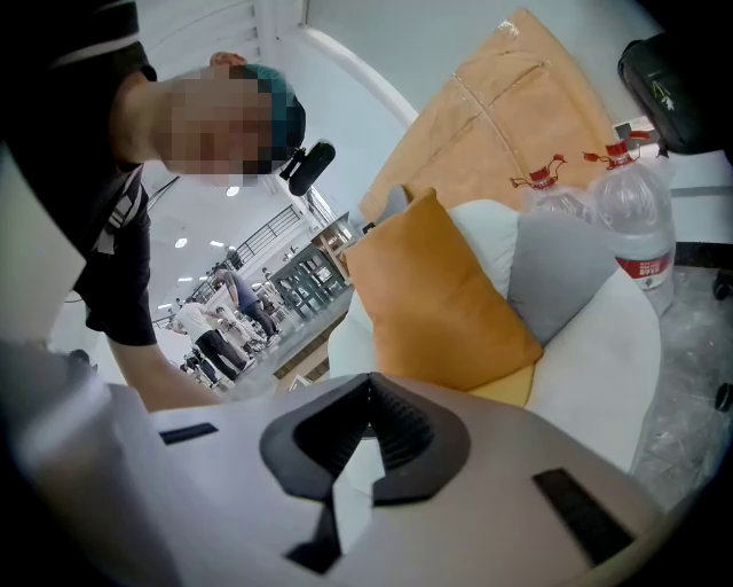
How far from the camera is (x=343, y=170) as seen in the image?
1.700 m

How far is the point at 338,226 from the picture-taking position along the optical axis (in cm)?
206.2

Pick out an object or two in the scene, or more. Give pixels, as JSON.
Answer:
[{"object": "water bottle", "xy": [635, 218]}, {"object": "grey cushion", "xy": [561, 268]}]

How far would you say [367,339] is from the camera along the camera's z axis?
0.570 metres

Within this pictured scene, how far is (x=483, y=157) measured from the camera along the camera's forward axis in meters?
0.572

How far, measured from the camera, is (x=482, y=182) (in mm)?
664

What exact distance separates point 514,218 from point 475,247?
0.433ft

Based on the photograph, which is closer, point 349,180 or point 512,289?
point 512,289

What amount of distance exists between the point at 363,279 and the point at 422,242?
0.190 metres

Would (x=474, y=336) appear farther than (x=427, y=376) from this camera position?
No

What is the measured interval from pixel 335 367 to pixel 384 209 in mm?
1423

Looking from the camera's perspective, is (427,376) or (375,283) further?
(375,283)

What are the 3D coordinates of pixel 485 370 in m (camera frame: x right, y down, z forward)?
(0.242, 0.167, 0.300)

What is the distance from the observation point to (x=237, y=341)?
2.550m

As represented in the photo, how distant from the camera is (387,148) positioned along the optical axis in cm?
101.2

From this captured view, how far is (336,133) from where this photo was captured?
128.7 cm

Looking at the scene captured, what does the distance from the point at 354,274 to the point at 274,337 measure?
277.9cm

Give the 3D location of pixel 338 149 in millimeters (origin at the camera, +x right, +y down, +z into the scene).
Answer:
(-303, -1432, 1459)
